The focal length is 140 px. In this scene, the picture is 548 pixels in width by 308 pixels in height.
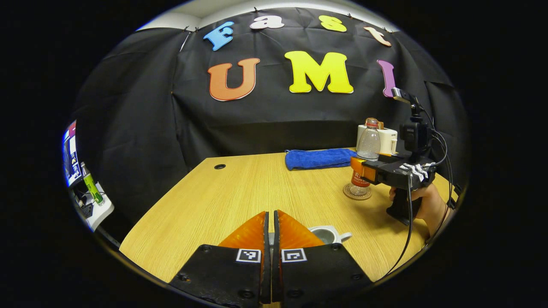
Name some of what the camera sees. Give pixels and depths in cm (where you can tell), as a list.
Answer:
- white teapot (328, 235)
- coaster (356, 194): 30.7 cm
- wooden table (222, 200): 34.2 cm
- green bottle (91, 186)
- blue towel (319, 158): 53.1 cm

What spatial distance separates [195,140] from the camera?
72.7 centimetres

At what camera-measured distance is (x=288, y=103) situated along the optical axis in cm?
62.6

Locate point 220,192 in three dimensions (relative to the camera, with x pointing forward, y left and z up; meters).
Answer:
(0.380, 0.159, -0.125)

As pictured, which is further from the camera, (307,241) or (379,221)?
(379,221)

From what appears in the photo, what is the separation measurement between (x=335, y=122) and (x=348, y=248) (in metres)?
0.636

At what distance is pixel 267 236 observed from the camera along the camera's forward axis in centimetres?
9.4

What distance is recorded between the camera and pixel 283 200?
0.336 m

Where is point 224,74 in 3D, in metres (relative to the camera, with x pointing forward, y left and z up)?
(0.613, 0.271, 0.528)

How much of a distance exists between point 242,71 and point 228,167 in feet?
1.927

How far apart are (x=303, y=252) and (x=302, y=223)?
0.212 m

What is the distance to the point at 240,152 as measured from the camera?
0.733 m

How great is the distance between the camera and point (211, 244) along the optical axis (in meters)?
0.189

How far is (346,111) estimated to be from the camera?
1.984ft

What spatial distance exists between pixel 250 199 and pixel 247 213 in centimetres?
6.0

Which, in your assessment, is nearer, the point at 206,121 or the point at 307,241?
the point at 307,241

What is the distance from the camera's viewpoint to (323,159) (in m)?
0.523

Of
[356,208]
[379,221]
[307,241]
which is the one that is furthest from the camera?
[356,208]
